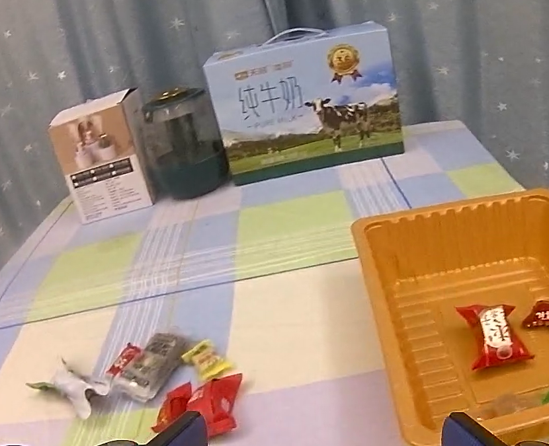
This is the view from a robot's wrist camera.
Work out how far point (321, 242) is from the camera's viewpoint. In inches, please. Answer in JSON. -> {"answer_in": 22.8}
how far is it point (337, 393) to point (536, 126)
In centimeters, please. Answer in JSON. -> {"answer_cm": 81.0}
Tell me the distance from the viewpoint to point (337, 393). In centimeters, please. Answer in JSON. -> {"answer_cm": 37.5}
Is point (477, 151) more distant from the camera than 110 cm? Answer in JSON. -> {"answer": false}
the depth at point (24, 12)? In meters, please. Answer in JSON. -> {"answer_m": 0.851}
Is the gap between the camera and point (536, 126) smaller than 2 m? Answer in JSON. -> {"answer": true}
